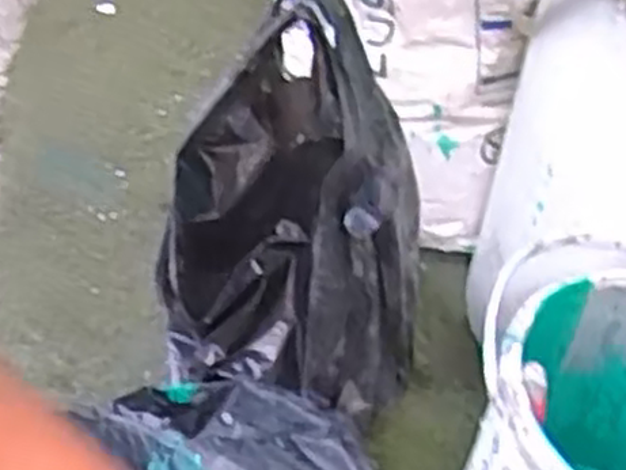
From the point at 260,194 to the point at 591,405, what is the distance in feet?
0.788

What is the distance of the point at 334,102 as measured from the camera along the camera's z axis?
562 mm

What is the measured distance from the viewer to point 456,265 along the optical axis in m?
0.791

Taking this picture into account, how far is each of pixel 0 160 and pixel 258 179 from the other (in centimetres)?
38.0

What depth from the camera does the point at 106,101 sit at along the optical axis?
0.959 m

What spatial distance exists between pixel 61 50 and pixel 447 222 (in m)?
0.488

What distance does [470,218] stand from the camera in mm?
780

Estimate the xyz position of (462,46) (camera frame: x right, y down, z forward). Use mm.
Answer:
(108, -136, 708)

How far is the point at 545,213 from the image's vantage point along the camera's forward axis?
2.034 feet

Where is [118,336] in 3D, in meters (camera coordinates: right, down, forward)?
(-0.142, 0.074, 0.716)

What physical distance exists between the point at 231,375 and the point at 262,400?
3.5 centimetres

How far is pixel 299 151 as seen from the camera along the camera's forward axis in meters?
0.580

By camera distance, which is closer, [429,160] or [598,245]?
[598,245]

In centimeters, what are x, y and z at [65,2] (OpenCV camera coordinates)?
(-28.0, -26.4, 110.2)

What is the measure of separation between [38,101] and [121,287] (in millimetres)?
290

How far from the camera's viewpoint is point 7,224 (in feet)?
2.641

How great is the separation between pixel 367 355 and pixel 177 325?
0.481 feet

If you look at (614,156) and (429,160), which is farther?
(429,160)

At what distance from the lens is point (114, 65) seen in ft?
3.314

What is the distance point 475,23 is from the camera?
70.1 cm
